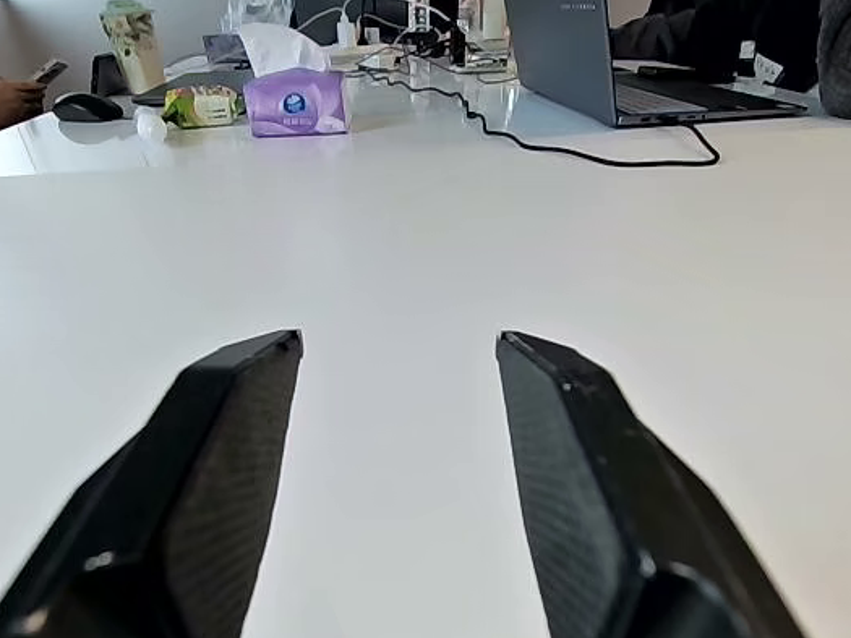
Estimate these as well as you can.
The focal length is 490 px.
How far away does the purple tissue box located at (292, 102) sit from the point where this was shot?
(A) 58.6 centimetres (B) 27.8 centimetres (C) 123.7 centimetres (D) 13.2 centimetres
A
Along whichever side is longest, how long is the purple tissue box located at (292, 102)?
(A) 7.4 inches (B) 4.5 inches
B
